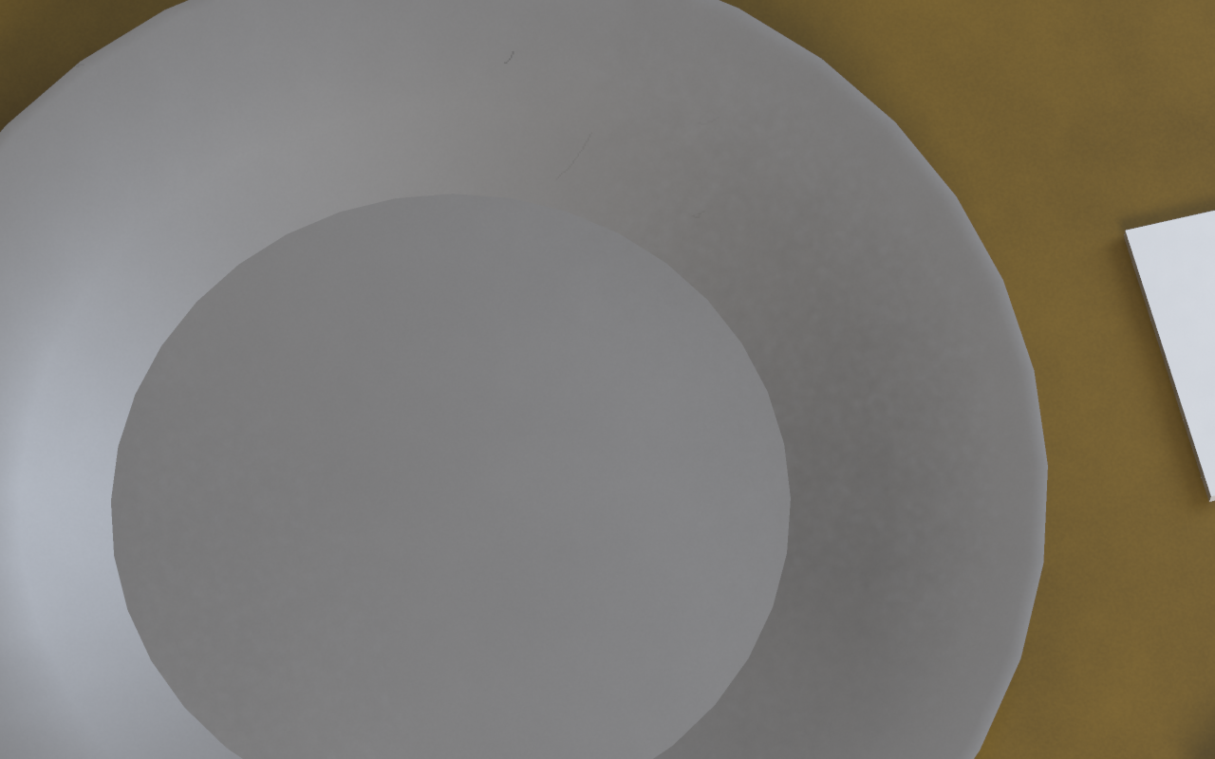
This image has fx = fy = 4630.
> What's the distance from my viewpoint to the spot at (x=293, y=591)? Give it in inches.
~38.8 in.
> Quick check: how far is the spot at (x=1073, y=243) from the spot at (x=626, y=165)? Give it in inches.
~3.9 in.
> Kindly provide the distance between the spot at (x=551, y=481) and the spot at (x=181, y=199). Give it in inches.
~4.1 in.
> Distance from camera to the spot at (x=626, y=165): does it exceed 17 in?
Yes.
> I'd like the distance from the camera to the spot at (x=1095, y=73). Give it in inches.
~41.0 in.
